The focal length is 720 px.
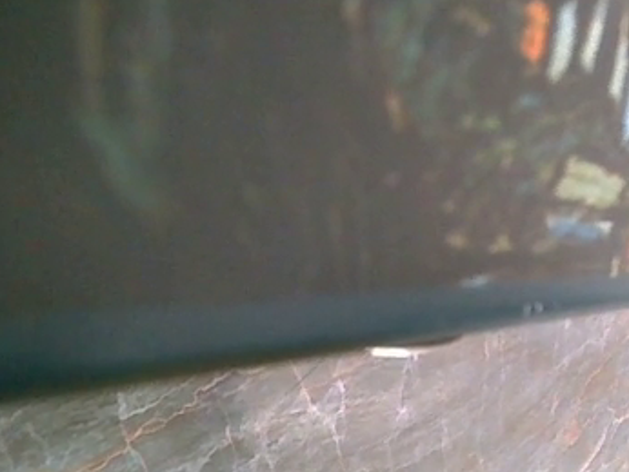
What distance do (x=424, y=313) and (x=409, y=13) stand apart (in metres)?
0.01

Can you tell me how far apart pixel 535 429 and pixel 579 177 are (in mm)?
198

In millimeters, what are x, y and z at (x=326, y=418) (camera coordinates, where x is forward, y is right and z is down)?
(146, 3, 38)

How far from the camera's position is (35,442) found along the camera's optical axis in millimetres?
102

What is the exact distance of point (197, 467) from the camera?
0.12 metres

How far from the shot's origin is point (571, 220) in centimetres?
3.9

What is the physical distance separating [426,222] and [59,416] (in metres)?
0.09

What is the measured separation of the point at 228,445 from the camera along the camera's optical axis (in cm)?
12.8

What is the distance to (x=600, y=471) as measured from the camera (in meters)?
0.27

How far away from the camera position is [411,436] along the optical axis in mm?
169

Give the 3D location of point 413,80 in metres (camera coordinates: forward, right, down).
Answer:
(0.027, 0.004, -0.006)

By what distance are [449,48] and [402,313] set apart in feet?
0.04

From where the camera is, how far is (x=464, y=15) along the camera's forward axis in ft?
0.09

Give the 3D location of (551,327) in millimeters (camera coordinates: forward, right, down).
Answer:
(210, 71, 28)

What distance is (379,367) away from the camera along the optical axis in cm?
15.5

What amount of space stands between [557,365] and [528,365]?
0.75 inches

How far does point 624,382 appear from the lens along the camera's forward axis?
264 mm
